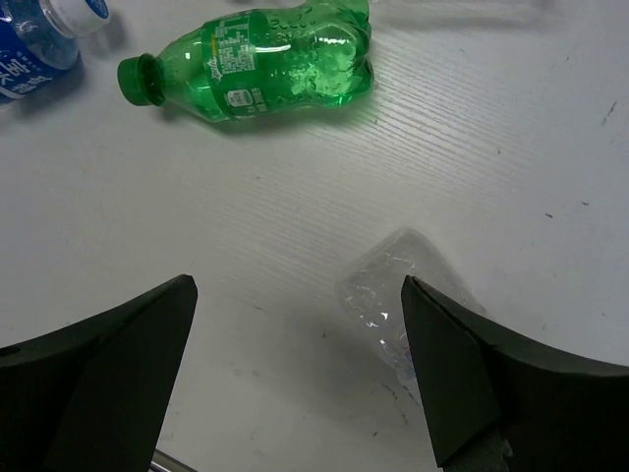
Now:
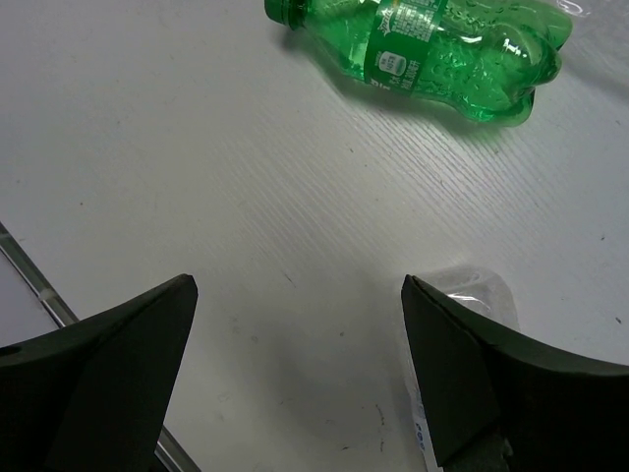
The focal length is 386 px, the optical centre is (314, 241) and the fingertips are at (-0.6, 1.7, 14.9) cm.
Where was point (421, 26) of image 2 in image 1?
[243, 60]
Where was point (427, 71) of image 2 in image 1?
[270, 90]
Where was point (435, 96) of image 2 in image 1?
[292, 105]
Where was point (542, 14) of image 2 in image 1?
[334, 3]
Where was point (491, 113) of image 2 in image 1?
[349, 95]
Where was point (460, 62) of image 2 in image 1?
[292, 70]
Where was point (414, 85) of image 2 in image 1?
[268, 105]
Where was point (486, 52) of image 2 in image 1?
[309, 52]
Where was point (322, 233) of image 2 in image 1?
[268, 257]
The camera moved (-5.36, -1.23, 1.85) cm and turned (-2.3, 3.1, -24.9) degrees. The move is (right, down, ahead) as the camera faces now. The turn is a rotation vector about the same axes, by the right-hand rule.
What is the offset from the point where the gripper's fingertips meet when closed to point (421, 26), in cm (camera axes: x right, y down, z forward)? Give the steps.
In image 1: (243, 60)
Lens distortion: small
With the camera's turn undone = (243, 60) rotated by (2.3, -3.1, 24.9) degrees = (309, 22)
Disparity in x = 309 − 421 = -112 px
Pixels from centre = 309 − 314 = -5 px
Depth = (focal length × move right − pixels from centre × move ahead) ÷ disparity = (386 × (-5.36) − (-5) × 1.85) ÷ (-112) = (-2068.96 − (-9.25)) ÷ (-112) = -2059.71 ÷ (-112) = 18.4 cm
Right of the camera ≈ 5.1 cm
Down from the camera ≈ -10.4 cm
Offset = (right, down, depth) − fingertips = (5.1, -10.4, 18.4) − (-0.6, 1.7, 14.9) = (5.7, -12.1, 3.5) cm
Is that point where the fingertips would close? no
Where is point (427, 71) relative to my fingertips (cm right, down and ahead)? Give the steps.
In image 1: (270, 90)
Lens distortion: small
With the camera's turn undone = (270, 90) rotated by (2.3, -3.1, 24.9) degrees = (321, 63)
Disparity in x = 321 − 427 = -106 px
Pixels from centre = 321 − 314 = 7 px
Depth = (focal length × move right − pixels from centre × move ahead) ÷ disparity = (386 × (-5.36) − 7 × 1.85) ÷ (-106) = (-2068.96 − 12.95) ÷ (-106) = -2081.91 ÷ (-106) = 19.6 cm
Right of the camera = (x − centre x) × depth ÷ focal length = (427 − 314) × 19.6 ÷ 386 = 5.7 cm
Down from the camera = (y − centre y) × depth ÷ focal length = (71 − 241) × 19.6 ÷ 386 = -8.6 cm
Offset = (right, down, depth) − fingertips = (5.7, -8.6, 19.6) − (-0.6, 1.7, 14.9) = (6.3, -10.3, 4.7) cm
Is that point where the fingertips would close? no
